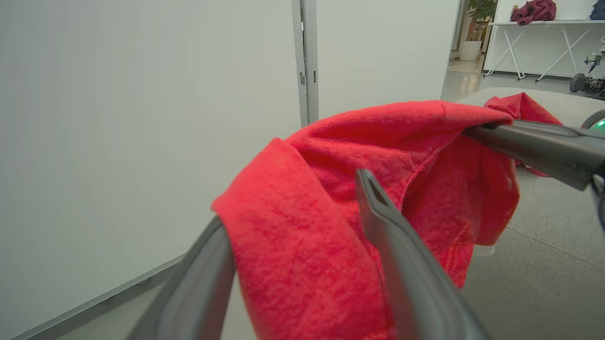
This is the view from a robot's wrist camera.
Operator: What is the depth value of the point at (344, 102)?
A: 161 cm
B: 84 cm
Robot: B: 84 cm
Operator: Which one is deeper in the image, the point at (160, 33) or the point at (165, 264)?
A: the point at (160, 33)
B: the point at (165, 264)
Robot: B: the point at (165, 264)
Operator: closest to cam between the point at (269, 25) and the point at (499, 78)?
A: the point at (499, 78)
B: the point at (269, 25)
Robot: B: the point at (269, 25)
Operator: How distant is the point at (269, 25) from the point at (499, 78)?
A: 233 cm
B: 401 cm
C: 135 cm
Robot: B: 401 cm
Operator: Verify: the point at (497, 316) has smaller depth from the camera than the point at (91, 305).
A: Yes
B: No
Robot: A: Yes
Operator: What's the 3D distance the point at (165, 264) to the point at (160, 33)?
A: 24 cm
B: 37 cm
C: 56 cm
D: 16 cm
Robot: C: 56 cm
